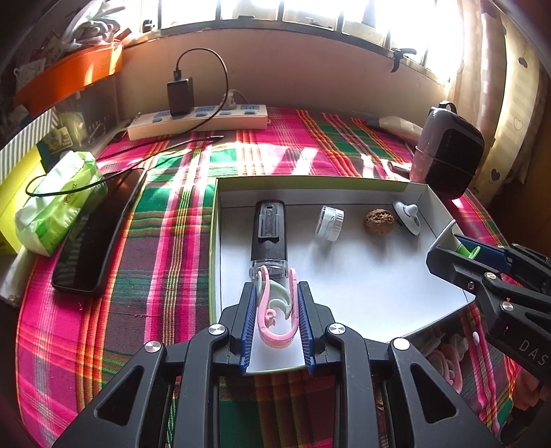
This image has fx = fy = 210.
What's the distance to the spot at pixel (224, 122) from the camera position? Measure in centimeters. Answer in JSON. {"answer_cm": 30.4}
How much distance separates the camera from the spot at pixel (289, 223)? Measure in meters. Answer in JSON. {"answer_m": 0.188}
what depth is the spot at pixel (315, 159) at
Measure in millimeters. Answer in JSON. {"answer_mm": 267}
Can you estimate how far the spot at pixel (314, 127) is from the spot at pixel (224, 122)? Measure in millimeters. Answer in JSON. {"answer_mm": 167}
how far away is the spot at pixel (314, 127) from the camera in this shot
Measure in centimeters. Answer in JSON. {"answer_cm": 35.8}
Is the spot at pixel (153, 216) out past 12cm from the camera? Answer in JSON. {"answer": true}
